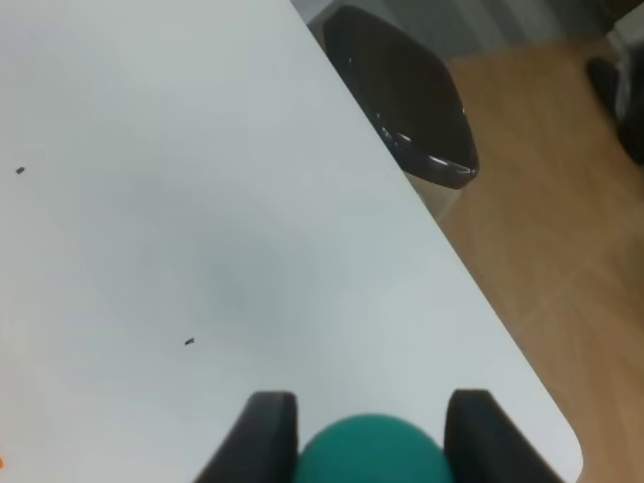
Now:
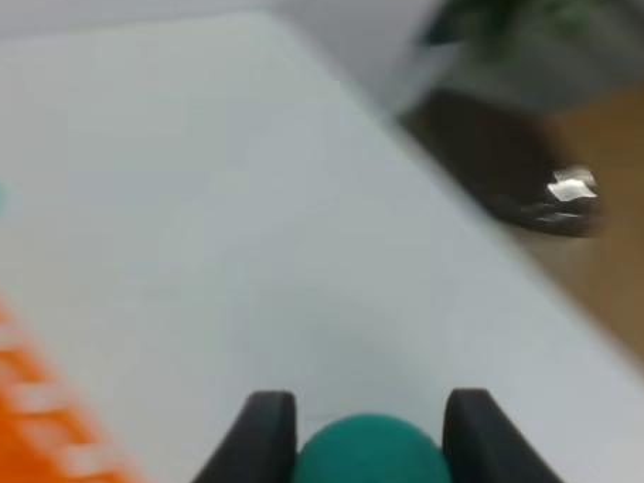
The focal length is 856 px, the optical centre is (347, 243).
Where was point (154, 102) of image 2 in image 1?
out of view
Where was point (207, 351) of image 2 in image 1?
[75, 181]
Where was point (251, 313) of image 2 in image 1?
[135, 143]
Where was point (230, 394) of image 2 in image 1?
[99, 239]
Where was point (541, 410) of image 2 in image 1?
[443, 306]
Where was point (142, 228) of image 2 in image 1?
[2, 5]
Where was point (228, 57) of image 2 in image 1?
out of view
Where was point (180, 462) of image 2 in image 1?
[27, 316]
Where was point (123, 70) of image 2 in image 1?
out of view
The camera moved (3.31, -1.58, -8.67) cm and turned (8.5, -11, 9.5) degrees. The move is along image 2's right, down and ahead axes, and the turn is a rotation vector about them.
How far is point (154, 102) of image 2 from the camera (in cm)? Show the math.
Same point in image 1: out of view, so can't triangulate
Depth ≈ 55.3 cm
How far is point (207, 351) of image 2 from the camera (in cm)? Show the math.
Same point in image 1: (75, 181)
Lens distortion: small
With the camera's turn undone = (75, 181) rotated by (-8.5, 11, -9.5) degrees = (251, 339)
Disparity in x = 251 - 207 = 44 px
Pixels from centre = 251 - 347 = -96 px
Depth = (focal length * move right - pixels from centre * move ahead) / disparity = (856 * 3.31 - (-96) * (-8.67)) / 44 = (2833.36 - 832.32) / 44 = 2001.04 / 44 = 45.5 cm
